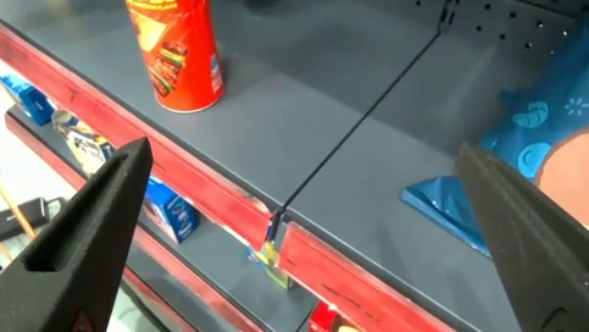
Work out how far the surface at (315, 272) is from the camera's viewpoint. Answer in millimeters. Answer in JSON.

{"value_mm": 301}

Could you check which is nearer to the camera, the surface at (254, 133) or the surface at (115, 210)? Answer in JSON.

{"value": "surface at (115, 210)"}

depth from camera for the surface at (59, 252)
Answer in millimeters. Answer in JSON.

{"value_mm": 82}

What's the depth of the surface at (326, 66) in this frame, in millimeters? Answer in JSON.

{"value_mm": 410}

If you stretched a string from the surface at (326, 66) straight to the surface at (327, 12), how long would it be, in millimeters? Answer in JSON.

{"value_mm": 94}

